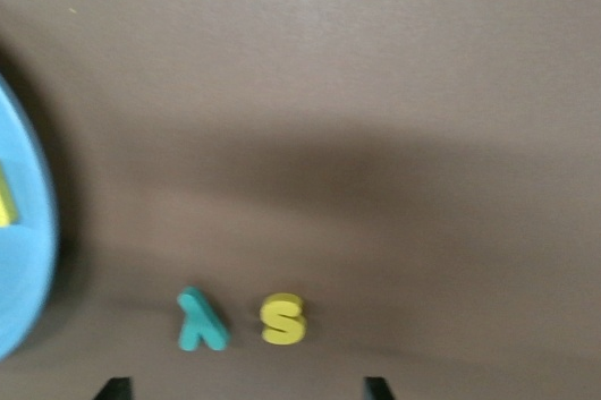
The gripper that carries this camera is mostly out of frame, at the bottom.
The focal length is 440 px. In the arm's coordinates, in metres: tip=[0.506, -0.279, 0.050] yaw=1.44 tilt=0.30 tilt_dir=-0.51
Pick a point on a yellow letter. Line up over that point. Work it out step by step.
Yellow letter: pixel (280, 313)
Where the gripper would land: (265, 316)
Error right in the image ≈ 0.007 m
Error up in the image ≈ 0.001 m
Image right, in the arm's axes = (cos(yaw), sin(yaw)) = (cos(1.44), sin(1.44)) = (0.130, 0.991)
Image up, in the arm's axes = (-sin(yaw), cos(yaw)) = (-0.991, 0.130)
Move = error right × image right + error up × image up = 0.007 × (0.130, 0.991) + 0.001 × (-0.991, 0.130) = (0.000, 0.007) m
New position = tip + move = (0.506, -0.279) + (0.000, 0.007) = (0.506, -0.272) m
Length of the move = √(0.000² + 0.007²) = 0.007 m
Lined up to begin with (within 0.02 m)? 0.007 < 0.02, so yes
